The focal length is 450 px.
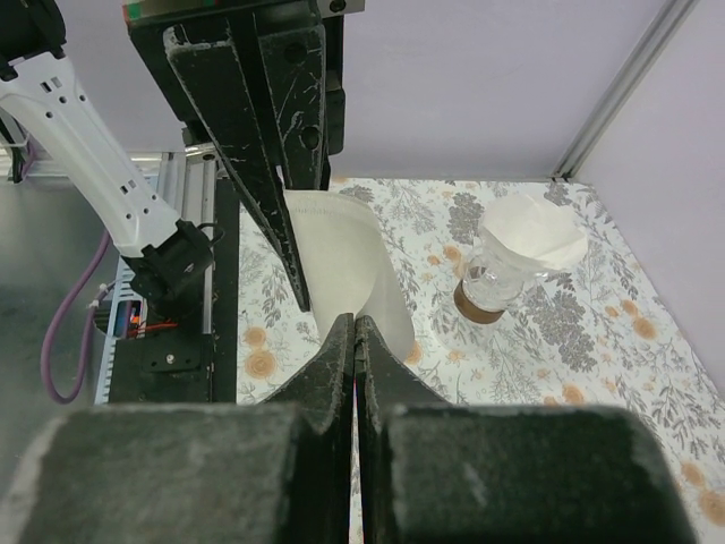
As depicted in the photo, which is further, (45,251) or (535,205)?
(45,251)

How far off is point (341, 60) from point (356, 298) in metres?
0.104

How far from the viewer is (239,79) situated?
148 millimetres

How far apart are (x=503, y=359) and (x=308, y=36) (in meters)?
0.579

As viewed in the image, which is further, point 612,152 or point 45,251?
point 612,152

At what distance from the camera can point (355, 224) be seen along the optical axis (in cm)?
17.1

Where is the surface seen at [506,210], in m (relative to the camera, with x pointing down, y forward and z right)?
(-0.068, 0.478, 0.158)

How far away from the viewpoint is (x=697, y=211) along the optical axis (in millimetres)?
690

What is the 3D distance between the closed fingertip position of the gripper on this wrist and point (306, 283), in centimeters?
5.6

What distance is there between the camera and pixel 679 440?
0.606m

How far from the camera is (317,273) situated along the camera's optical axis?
178mm

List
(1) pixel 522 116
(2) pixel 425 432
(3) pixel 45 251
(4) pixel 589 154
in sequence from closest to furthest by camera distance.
(2) pixel 425 432, (3) pixel 45 251, (1) pixel 522 116, (4) pixel 589 154

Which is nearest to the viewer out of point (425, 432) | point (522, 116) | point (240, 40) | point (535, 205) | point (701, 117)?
point (425, 432)

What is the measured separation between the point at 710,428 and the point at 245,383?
0.651 m

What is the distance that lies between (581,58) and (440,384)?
0.605 meters

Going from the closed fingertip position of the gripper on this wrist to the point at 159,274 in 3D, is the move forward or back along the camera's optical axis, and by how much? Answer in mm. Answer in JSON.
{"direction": "forward", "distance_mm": 324}

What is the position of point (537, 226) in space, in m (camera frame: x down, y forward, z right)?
(-0.052, 0.483, 0.193)

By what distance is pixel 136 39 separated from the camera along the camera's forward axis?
0.458 feet

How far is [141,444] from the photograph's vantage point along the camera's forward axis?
0.105 ft

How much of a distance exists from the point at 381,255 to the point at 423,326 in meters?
0.489

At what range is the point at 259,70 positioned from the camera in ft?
0.499

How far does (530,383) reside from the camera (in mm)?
621

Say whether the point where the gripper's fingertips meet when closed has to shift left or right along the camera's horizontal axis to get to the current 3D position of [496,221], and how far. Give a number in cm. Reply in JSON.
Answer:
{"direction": "right", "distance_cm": 14.5}

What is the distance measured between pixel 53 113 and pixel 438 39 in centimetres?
54.5

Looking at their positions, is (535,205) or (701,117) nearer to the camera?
(535,205)

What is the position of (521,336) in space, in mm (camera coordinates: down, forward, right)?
(94, 666, 242)

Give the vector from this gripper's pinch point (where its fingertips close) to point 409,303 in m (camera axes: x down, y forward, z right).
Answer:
(0.027, 0.519, 0.076)
